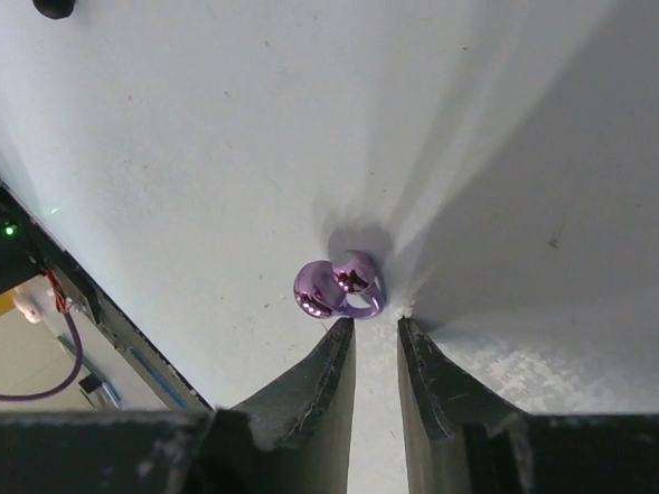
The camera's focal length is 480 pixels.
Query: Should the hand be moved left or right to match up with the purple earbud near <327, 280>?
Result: left
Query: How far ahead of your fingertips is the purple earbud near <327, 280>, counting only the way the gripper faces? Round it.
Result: 1 centimeter
